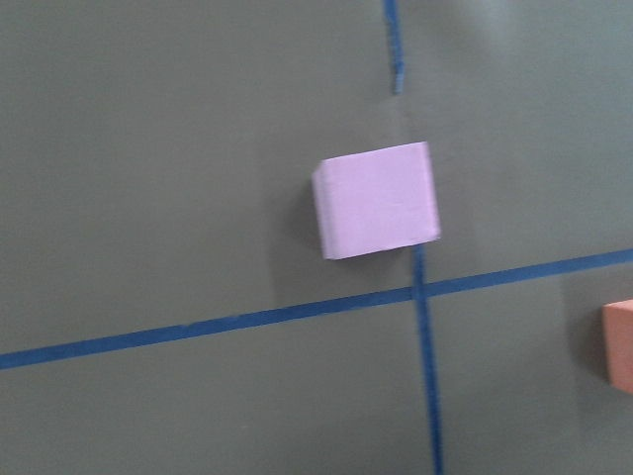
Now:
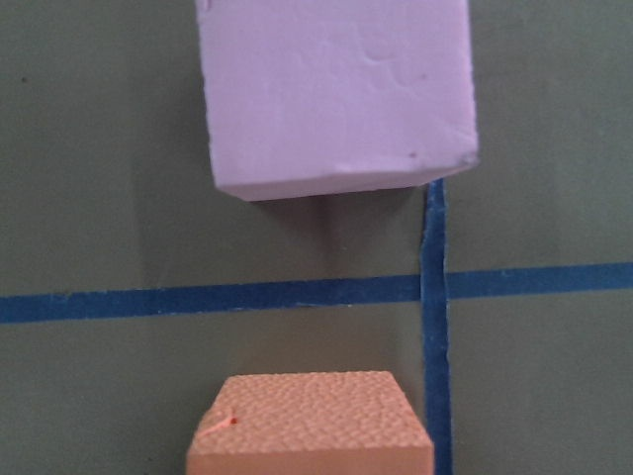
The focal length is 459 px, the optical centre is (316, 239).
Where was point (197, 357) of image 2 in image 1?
[306, 340]
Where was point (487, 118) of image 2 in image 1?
[437, 205]
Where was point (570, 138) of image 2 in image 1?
[478, 211]
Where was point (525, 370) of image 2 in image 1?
[470, 328]
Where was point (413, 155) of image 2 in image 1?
[413, 239]
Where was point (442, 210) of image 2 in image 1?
[420, 253]
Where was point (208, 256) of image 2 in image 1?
[307, 288]
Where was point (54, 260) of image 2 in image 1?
[229, 298]
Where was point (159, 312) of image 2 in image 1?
[285, 319]
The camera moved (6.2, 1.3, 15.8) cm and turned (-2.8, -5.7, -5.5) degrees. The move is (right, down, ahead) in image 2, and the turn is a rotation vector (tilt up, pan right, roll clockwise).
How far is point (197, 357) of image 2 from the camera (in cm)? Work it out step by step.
Same point in image 1: (306, 340)
Lens distortion: small
With the camera's turn undone = (306, 340) rotated by (2.8, 5.7, 5.5) degrees = (343, 318)
Shift in x = 343 - 197 = 146 px
Pixels from centre = 343 - 316 = 27 px
Depth = (focal length * move right - pixels from centre * move ahead) / shift = (459 * 6.2 - 27 * 15.8) / 146 = (2845.8 - 426.6) / 146 = 2419.2 / 146 = 16.6 cm
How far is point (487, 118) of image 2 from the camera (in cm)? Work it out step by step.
Same point in image 1: (437, 205)
Lens distortion: small
With the camera's turn undone = (437, 205) rotated by (2.8, 5.7, 5.5) degrees = (492, 195)
Shift in y = 195 - 118 = 77 px
Pixels from centre = 195 - 239 = -44 px
Depth = (focal length * move down - pixels from centre * move ahead) / shift = (459 * 1.3 - (-44) * 15.8) / 77 = (596.7 - (-695.2)) / 77 = 1291.9 / 77 = 16.8 cm
